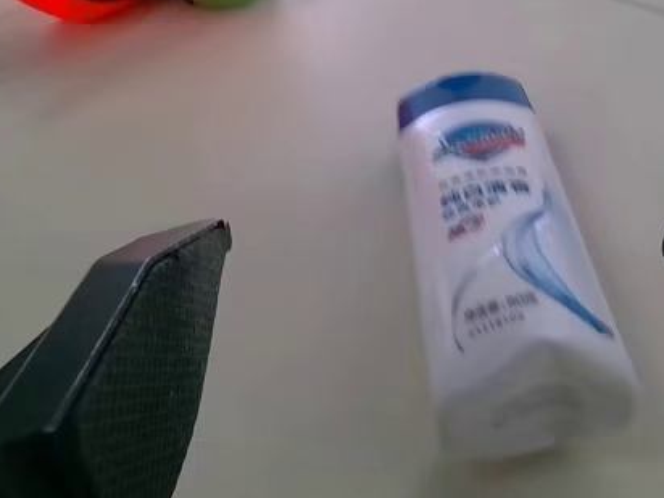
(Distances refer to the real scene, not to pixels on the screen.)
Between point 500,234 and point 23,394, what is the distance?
0.358ft

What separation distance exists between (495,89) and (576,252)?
75mm

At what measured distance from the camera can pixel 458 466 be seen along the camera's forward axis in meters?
0.138

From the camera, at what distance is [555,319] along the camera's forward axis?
0.126 metres

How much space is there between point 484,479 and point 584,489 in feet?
0.066

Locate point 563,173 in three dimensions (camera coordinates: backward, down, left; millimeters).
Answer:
(-201, -25, -76)

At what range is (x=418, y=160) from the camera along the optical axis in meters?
0.186

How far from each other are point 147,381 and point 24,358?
1.3 centimetres

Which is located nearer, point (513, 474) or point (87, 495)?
point (87, 495)

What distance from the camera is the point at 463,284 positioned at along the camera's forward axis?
14.2cm

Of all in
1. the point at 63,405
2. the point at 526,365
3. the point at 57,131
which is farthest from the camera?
the point at 57,131

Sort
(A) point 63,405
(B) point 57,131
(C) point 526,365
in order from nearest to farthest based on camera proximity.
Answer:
(A) point 63,405
(C) point 526,365
(B) point 57,131

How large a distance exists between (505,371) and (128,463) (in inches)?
3.15

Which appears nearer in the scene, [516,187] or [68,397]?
[68,397]

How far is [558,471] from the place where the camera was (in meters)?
0.132

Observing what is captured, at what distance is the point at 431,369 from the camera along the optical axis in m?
0.136

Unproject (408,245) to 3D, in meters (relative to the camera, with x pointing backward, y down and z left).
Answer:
(-0.190, -0.001, -0.023)

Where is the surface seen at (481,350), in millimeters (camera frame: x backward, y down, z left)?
(-130, 21, -31)

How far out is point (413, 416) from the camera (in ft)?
0.487

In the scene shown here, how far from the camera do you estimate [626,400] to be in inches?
5.03

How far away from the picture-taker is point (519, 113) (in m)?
0.190

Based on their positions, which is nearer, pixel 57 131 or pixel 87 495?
pixel 87 495

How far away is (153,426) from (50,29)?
0.341 meters
